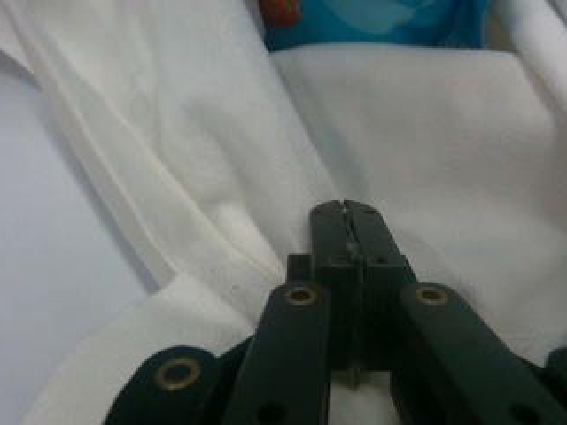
Which of the two, the spot at (x=408, y=71) or the spot at (x=103, y=222), is further from the camera?
The spot at (x=103, y=222).
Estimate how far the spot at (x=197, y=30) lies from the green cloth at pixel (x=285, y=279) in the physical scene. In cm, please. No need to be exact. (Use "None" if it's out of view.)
None
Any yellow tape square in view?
No.
Locate a white cloth with one point. (Use "None" if it's out of view.)
(x=429, y=151)
